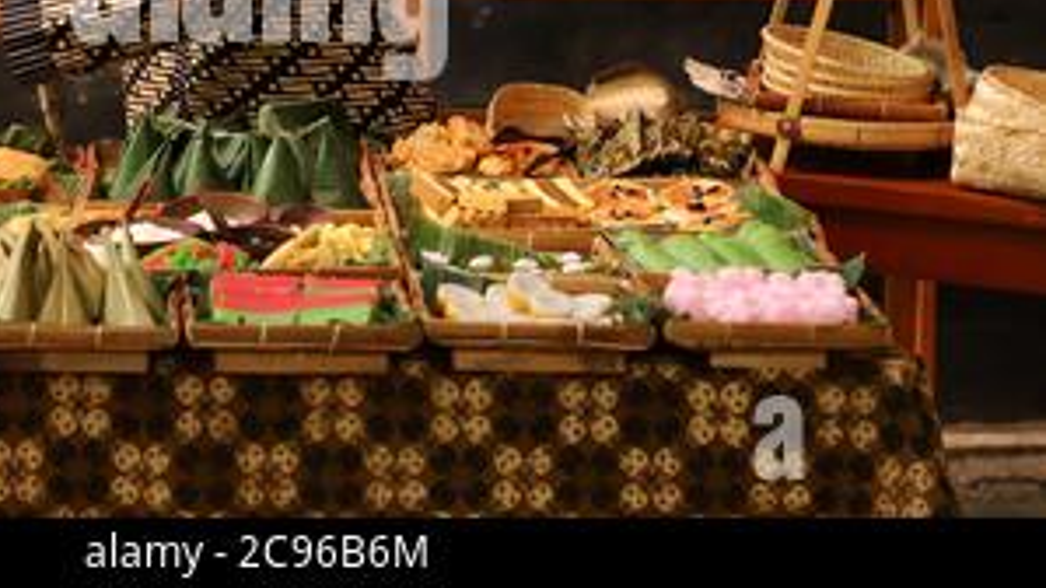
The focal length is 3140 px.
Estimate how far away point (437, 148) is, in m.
4.430
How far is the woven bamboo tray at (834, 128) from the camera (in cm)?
471.5
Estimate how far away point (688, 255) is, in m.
3.889
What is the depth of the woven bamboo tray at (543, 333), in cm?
354.5
